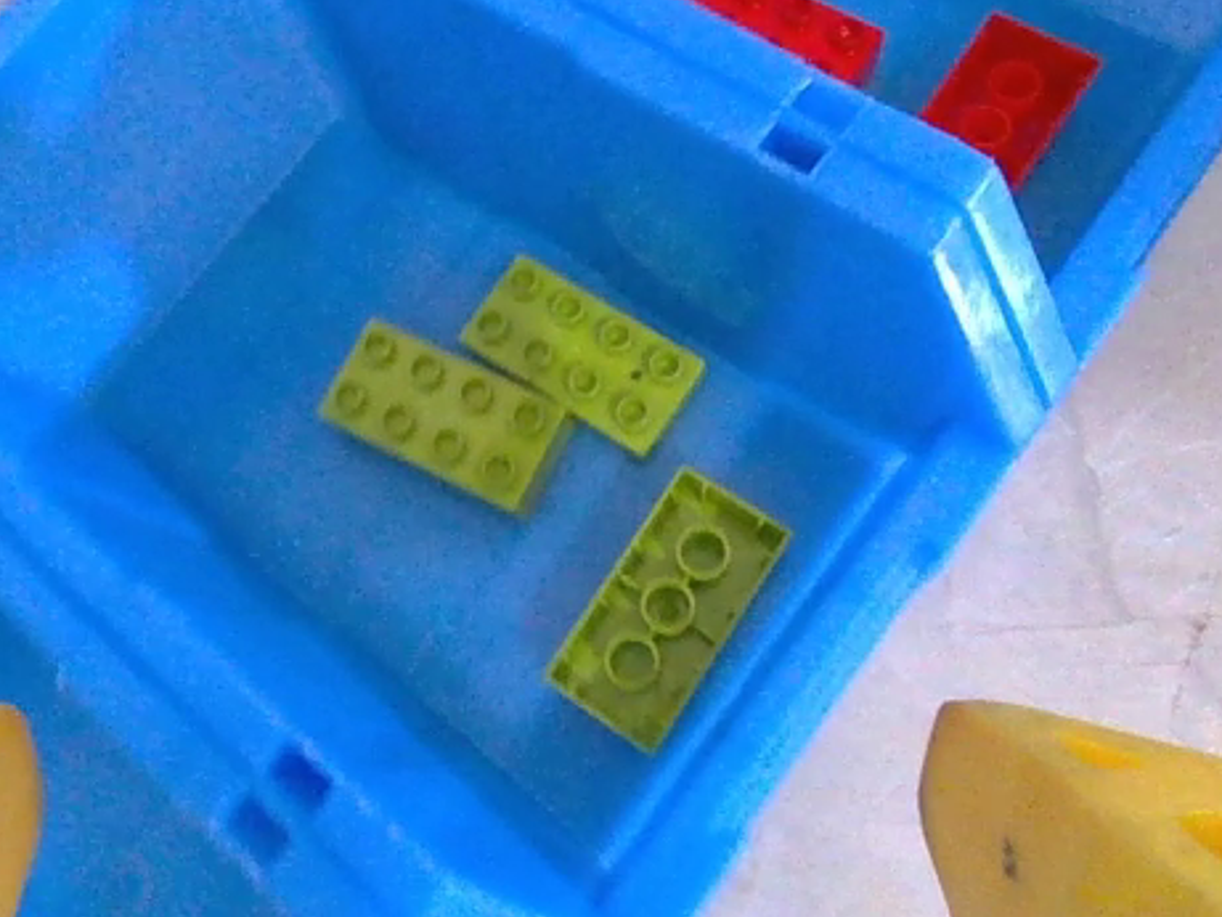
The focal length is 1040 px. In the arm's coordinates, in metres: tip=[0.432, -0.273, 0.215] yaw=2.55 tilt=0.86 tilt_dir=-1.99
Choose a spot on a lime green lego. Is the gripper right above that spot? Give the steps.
Lime green lego: at (632, 663)
Going straight down, the gripper lands at: (622, 781)
Offset right in the picture ≈ 0.005 m
Offset up in the picture ≈ 0.026 m
Picture right, in the arm's axes = (cos(yaw), sin(yaw)) = (cos(2.55), sin(2.55)) = (-0.830, 0.558)
Picture up, in the arm's axes = (-sin(yaw), cos(yaw)) = (-0.558, -0.830)
Move = offset right * picture right + offset up * picture up = 0.005 * (-0.830, 0.558) + 0.026 * (-0.558, -0.830) = (-0.019, -0.019) m
Target = tip + move = (0.432, -0.273) + (-0.019, -0.019) = (0.413, -0.292) m
Length of the move = sqrt((-0.019)^2 + (-0.019)^2) = 0.027 m
Lined up (within 0.02 m)? 0.027 >= 0.02, so no
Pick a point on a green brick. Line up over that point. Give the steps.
Green brick: at (420, 404)
Going straight down, the gripper lands at: (622, 781)
Offset right in the picture ≈ -0.048 m
Offset up in the picture ≈ 0.098 m
Picture right, in the arm's axes = (cos(yaw), sin(yaw)) = (cos(2.55), sin(2.55)) = (-0.830, 0.558)
Picture up, in the arm's axes = (-sin(yaw), cos(yaw)) = (-0.558, -0.830)
Move = offset right * picture right + offset up * picture up = -0.048 * (-0.830, 0.558) + 0.098 * (-0.558, -0.830) = (-0.015, -0.108) m
Target = tip + move = (0.432, -0.273) + (-0.015, -0.108) = (0.417, -0.381) m
Length of the move = sqrt((-0.015)^2 + (-0.108)^2) = 0.109 m
Lined up before moving (within 0.02 m)? 0.109 >= 0.02, so no
